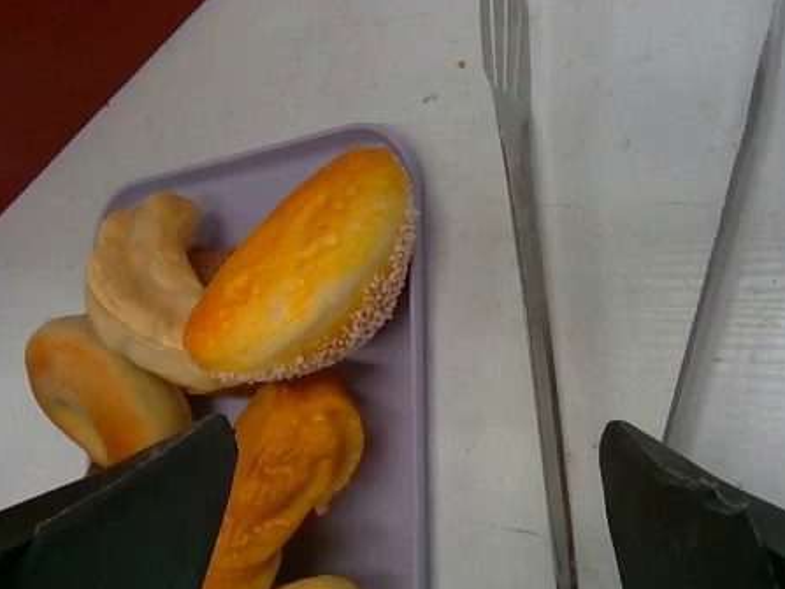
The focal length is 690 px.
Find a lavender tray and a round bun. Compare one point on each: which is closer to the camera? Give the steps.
Lavender tray: pixel (367, 542), depth ≈ 31.1 cm
Round bun: pixel (309, 287), depth ≈ 26.0 cm
Depths: 26.0 < 31.1
Answer: round bun
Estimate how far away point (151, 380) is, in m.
0.32
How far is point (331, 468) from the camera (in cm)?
26.3
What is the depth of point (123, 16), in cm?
37.7
